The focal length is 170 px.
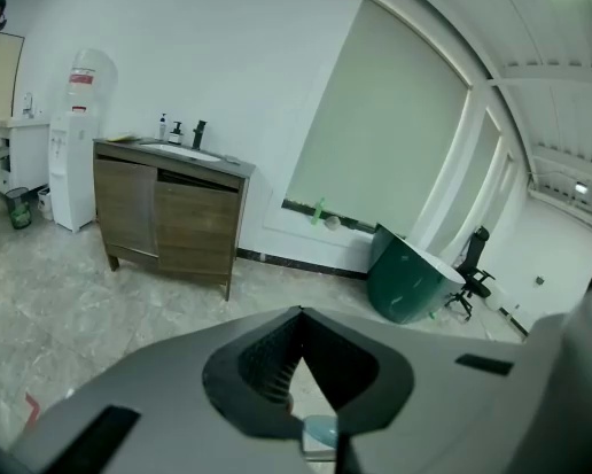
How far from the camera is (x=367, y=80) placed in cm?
98.9

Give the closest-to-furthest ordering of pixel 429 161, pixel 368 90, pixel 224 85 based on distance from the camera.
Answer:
pixel 224 85
pixel 368 90
pixel 429 161

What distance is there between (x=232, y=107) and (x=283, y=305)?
1.353 meters

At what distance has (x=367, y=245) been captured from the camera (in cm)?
157.6

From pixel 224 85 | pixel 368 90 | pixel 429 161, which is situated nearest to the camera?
pixel 224 85

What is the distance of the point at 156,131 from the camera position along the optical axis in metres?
0.854

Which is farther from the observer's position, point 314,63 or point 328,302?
point 328,302

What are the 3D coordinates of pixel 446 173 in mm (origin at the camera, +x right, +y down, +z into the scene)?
(1637, -654, 1437)

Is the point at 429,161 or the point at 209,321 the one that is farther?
the point at 429,161

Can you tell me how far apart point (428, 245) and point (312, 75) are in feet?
6.789

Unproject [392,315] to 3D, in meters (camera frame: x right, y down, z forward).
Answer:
(0.792, 0.657, 1.269)

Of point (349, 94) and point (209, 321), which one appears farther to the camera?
point (349, 94)

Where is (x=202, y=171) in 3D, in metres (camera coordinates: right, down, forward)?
(-0.392, -0.267, 0.641)

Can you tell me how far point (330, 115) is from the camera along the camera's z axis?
1.111 meters

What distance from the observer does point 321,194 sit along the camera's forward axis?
142.7 cm

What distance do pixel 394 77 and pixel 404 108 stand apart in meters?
0.284

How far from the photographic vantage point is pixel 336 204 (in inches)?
58.80

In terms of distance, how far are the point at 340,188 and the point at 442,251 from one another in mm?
2023

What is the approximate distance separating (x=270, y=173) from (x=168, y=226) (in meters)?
0.725

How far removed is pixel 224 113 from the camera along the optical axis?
0.898 meters

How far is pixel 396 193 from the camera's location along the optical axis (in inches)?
59.79

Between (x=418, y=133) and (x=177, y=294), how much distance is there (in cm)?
228.7

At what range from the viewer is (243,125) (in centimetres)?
95.9
